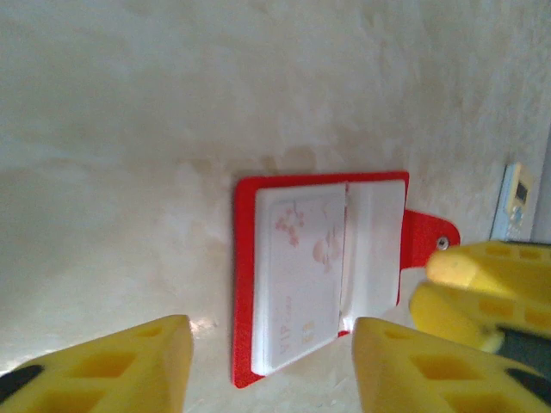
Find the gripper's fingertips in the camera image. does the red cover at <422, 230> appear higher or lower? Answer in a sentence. The red cover at <422, 230> is higher in the camera image.
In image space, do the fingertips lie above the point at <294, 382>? Yes.
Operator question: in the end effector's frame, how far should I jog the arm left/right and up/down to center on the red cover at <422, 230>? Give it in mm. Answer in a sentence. To center the red cover at <422, 230> on the tool axis, the gripper moves 123 millimeters right and 65 millimeters down.
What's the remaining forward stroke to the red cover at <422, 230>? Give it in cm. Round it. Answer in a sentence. Along the tool axis, the red cover at <422, 230> sits beyond the tool tip by 17 centimeters.
